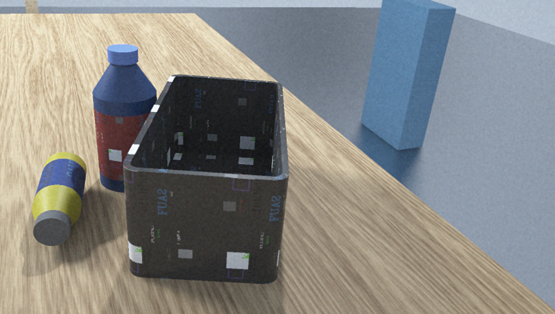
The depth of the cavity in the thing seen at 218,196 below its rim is 4 inches.
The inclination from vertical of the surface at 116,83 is 33 degrees.
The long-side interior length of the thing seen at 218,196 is 9 inches.
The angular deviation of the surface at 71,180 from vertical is 55 degrees.
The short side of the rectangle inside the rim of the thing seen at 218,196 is 5 inches.
